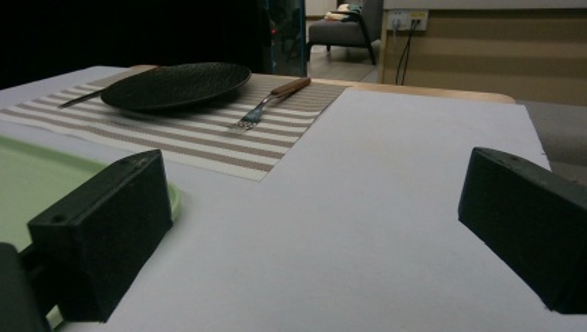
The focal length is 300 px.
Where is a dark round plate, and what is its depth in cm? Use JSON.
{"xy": [176, 85], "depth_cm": 46.6}
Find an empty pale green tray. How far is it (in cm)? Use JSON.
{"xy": [28, 187], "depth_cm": 25.5}
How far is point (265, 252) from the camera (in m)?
0.186
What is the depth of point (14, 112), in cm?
42.7
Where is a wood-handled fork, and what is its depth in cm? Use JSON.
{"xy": [290, 86], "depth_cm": 41.9}
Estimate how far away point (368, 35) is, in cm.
321.9
